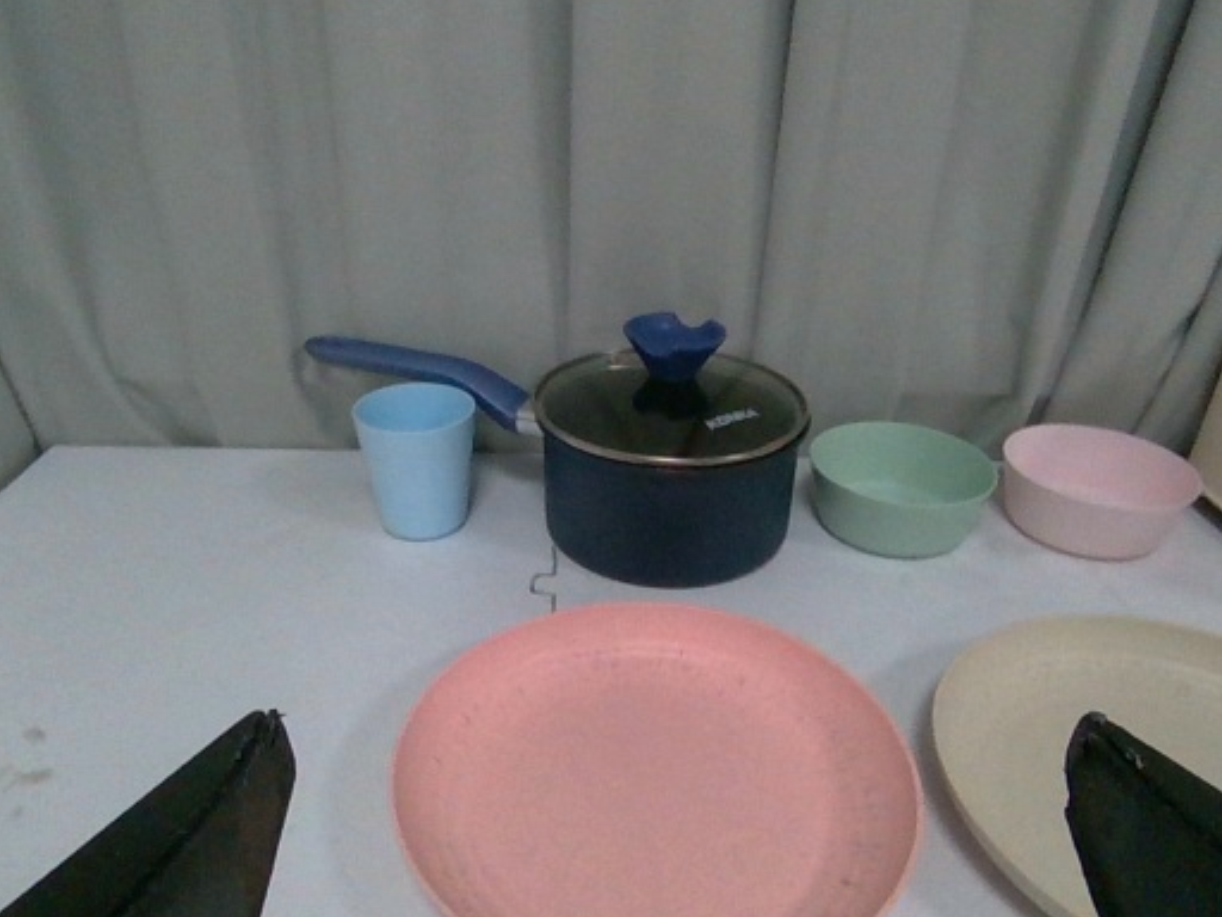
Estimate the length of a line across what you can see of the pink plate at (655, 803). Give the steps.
Real size ≈ 22.1 cm
Opposite edges: (395, 805), (920, 805)
Apparent size = 920 - 395 = 525 px
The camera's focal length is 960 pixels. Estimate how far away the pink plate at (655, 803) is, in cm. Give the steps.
Distance = focal length · real size / apparent size = 960 · 22.1 / 525 = 40.4 cm
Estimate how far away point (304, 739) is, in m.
0.47
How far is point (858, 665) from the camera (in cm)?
52.5
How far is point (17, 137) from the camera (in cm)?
57.4
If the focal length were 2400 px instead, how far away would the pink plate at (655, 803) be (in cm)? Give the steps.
Distance = focal length · real size / apparent size = 2400 · 22.1 / 525 = 101.0 cm
